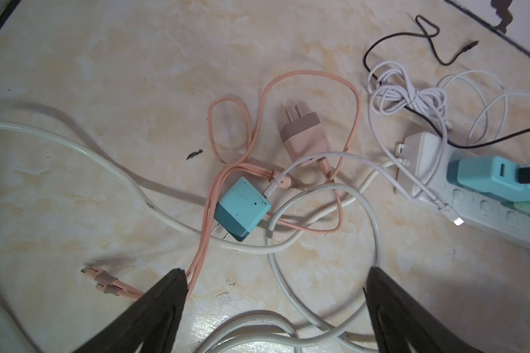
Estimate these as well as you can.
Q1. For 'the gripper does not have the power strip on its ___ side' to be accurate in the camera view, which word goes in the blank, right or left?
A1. left

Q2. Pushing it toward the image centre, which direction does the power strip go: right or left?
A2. left

